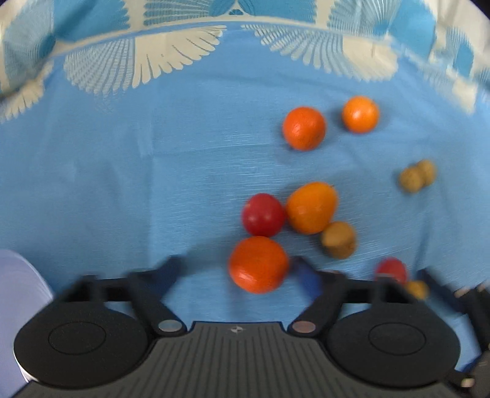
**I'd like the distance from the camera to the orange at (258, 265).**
Approx. 12.9 centimetres.

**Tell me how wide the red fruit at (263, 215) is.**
Approx. 2.9 centimetres.

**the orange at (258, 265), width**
Approx. 3.6 centimetres.

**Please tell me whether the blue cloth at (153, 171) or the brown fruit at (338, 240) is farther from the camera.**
The blue cloth.

